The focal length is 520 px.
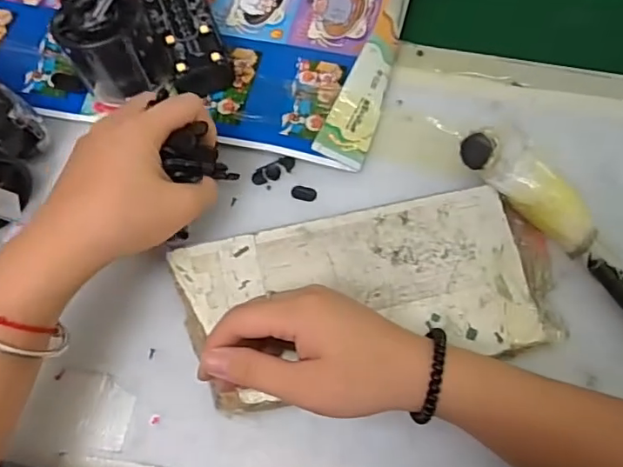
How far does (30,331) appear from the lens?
0.28 m

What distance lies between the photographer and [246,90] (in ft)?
1.32

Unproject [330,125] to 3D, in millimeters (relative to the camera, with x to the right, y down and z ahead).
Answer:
(15, -76, 382)

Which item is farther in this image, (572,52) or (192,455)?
(572,52)

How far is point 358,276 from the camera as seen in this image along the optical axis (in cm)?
33.0

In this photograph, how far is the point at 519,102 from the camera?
38.0 centimetres

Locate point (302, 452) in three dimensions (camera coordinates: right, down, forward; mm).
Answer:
(-5, 136, 317)

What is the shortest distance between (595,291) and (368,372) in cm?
17.6

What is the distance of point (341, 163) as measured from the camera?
377mm

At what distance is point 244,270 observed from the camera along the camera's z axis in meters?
0.34

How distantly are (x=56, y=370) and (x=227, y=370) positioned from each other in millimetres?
146

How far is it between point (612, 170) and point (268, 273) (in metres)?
0.26

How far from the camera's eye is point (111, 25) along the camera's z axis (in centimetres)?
36.2

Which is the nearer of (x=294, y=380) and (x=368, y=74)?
(x=294, y=380)

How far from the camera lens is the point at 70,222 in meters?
0.28

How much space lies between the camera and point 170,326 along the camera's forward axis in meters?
0.35

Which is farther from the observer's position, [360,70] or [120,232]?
[360,70]

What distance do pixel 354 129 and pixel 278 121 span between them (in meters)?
0.06

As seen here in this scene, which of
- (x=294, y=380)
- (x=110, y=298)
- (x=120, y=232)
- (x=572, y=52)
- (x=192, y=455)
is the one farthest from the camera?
(x=572, y=52)

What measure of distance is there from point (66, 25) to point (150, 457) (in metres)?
0.28

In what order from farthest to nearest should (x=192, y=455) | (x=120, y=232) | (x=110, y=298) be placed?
(x=110, y=298) → (x=192, y=455) → (x=120, y=232)

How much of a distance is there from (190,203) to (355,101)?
14.5 centimetres

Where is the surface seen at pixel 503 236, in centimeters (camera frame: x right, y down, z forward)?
(12.5, 0.3, 32.9)
